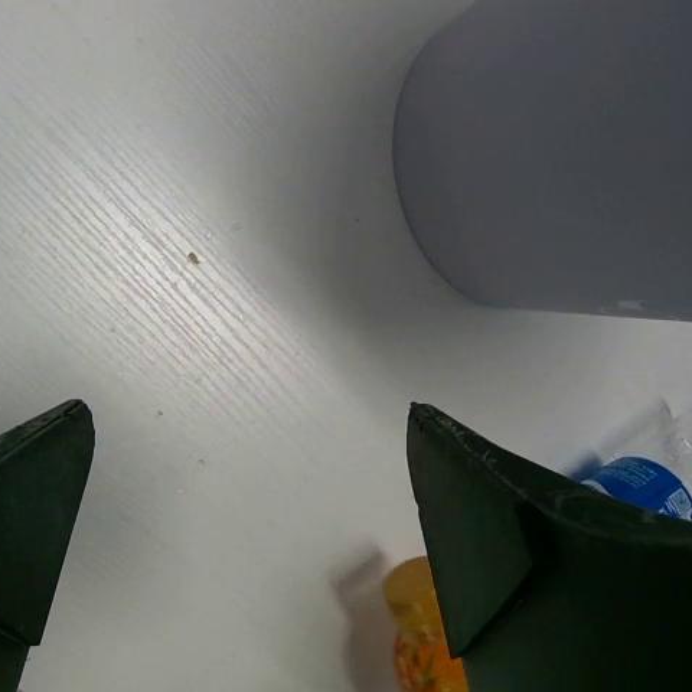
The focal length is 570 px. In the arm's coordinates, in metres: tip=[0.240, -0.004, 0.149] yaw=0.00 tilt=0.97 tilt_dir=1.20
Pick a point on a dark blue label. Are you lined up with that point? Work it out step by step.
Dark blue label: at (639, 482)
Where the gripper would land if lowered straight down: (123, 383)
Gap right in the picture ~ 0.336 m
Gap up in the picture ~ -0.075 m
Picture right, in the arm's axes = (cos(yaw), sin(yaw)) = (cos(0.00), sin(0.00)) = (1.000, 0.000)
Picture up, in the arm's axes = (-sin(yaw), cos(yaw)) = (0.000, 1.000)
Move = gap right * picture right + gap up * picture up = 0.336 * (1.000, 0.000) + (-0.075) * (0.000, 1.000) = (0.336, -0.075) m
Target = tip + move = (0.240, -0.004) + (0.336, -0.075) = (0.576, -0.079) m
Length of the move = sqrt(0.336**2 + (-0.075)**2) = 0.344 m
Lined up (within 0.02 m)? 0.344 >= 0.02, so no
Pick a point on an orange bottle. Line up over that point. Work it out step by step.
Orange bottle: at (427, 669)
Where the gripper would land if lowered straight down: (123, 383)
Gap right in the picture ~ 0.146 m
Gap up in the picture ~ -0.152 m
Picture right, in the arm's axes = (cos(yaw), sin(yaw)) = (cos(0.00), sin(0.00)) = (1.000, 0.000)
Picture up, in the arm's axes = (-sin(yaw), cos(yaw)) = (0.000, 1.000)
Move = gap right * picture right + gap up * picture up = 0.146 * (1.000, 0.000) + (-0.152) * (0.000, 1.000) = (0.146, -0.152) m
Target = tip + move = (0.240, -0.004) + (0.146, -0.152) = (0.386, -0.156) m
Length of the move = sqrt(0.146**2 + (-0.152)**2) = 0.211 m
Lined up before the move (within 0.02 m)? 0.211 >= 0.02, so no
